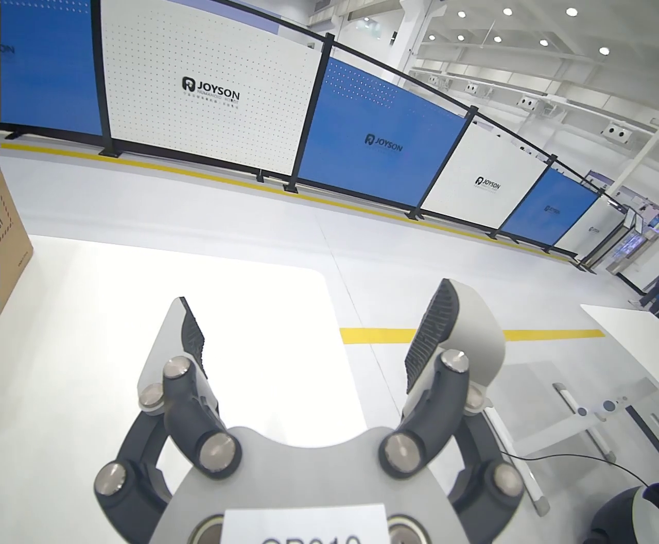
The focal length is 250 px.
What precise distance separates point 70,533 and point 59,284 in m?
0.306

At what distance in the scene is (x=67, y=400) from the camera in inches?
10.03

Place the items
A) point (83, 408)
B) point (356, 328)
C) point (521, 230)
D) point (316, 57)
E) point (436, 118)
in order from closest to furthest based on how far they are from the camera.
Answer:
point (83, 408) → point (356, 328) → point (316, 57) → point (436, 118) → point (521, 230)

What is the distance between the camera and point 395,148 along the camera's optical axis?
7.720 ft

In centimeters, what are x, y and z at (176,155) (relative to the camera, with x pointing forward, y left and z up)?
(202.5, 119.1, 99.5)

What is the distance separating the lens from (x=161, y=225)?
144.1cm

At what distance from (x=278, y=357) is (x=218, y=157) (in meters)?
2.221

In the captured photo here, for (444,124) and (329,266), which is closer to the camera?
(329,266)

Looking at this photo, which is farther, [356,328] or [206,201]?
[206,201]

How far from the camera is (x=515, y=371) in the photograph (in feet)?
4.793

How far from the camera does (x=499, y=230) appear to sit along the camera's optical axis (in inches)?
132.11

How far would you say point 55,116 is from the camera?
5.420 ft

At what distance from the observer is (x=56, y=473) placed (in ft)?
0.692

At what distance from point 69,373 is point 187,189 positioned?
1.850 meters

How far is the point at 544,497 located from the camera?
3.014 ft

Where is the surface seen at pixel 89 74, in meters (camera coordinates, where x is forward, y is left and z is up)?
(1.543, 1.579, 1.386)

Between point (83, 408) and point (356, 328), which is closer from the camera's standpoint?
point (83, 408)

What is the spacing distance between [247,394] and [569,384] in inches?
85.44

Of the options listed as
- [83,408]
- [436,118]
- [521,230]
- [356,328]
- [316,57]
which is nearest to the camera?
[83,408]

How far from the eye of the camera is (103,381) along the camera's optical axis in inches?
10.99

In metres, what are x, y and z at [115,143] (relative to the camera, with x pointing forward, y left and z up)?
(1.872, 1.609, 1.042)

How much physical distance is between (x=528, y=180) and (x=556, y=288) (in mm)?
1332

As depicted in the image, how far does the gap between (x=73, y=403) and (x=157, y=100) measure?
226.6 cm
